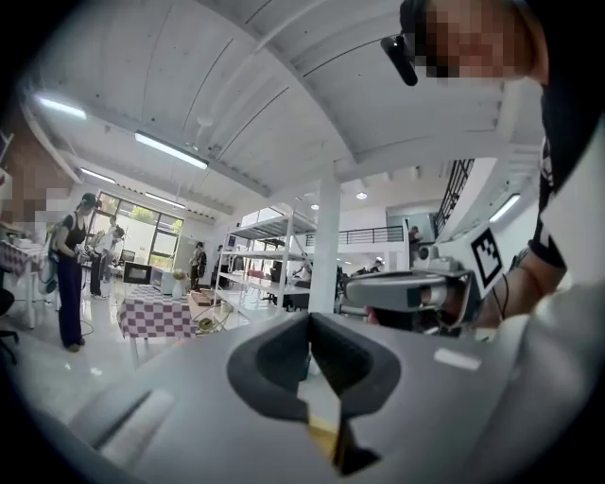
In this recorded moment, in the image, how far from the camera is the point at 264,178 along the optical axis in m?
2.565

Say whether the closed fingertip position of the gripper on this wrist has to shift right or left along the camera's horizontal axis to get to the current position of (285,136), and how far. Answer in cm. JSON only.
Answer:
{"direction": "left", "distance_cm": 28.0}

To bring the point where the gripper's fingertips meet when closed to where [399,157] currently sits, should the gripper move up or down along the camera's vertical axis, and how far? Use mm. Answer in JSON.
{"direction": "up", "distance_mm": 1091}

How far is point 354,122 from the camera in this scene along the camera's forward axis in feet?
4.276

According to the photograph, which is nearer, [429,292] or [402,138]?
[429,292]

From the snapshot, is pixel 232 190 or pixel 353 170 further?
pixel 232 190

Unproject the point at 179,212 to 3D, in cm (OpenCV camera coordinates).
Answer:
(-425.5, -97.8, 377.4)

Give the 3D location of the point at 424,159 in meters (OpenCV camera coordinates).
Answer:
(1.419, -0.989, 1.274)

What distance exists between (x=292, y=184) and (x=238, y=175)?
1.051 m

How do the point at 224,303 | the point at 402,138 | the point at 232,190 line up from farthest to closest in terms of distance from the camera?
the point at 232,190
the point at 224,303
the point at 402,138

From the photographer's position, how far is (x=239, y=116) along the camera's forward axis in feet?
4.257

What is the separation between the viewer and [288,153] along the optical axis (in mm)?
1923

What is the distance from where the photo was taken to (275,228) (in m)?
2.074

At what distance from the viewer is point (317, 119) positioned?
4.402ft

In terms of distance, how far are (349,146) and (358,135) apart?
18.5 centimetres

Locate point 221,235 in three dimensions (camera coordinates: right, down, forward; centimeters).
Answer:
(-301.3, -19.9, 461.6)

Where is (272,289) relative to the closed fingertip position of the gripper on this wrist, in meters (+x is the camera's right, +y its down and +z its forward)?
(-0.372, 0.467, 1.355)

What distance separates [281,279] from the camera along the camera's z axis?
1380 mm

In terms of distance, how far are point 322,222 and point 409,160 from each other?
1368 mm

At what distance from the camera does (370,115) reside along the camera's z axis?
1.178 metres

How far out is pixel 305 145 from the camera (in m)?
1.739

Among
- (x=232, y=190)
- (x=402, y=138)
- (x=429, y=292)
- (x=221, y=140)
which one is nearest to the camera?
(x=429, y=292)

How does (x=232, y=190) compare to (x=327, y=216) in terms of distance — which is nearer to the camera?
(x=327, y=216)

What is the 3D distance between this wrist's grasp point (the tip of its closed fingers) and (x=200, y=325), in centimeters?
179.1

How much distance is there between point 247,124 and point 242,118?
0.096m

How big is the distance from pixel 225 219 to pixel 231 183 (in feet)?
6.395

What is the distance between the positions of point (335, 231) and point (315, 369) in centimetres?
172.9
